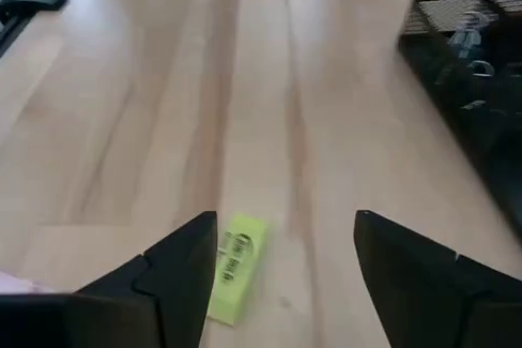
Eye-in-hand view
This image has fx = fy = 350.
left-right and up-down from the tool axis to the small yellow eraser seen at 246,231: left by 1 centimeter, down by 3 centimeters
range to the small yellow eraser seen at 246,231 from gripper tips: 6 centimeters
